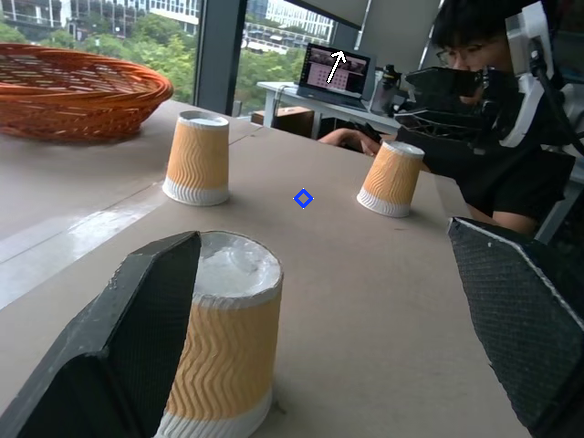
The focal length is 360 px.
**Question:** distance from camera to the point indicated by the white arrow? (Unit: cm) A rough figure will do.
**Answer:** The photo places the point indicated by the white arrow at a depth of 148 cm.

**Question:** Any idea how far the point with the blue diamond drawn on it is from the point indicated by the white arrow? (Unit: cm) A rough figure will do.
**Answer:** The distance separating the point with the blue diamond drawn on it and the point indicated by the white arrow is roughly 126 cm.

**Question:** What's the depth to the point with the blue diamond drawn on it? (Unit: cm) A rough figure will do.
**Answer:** The photo places the point with the blue diamond drawn on it at a depth of 43 cm.

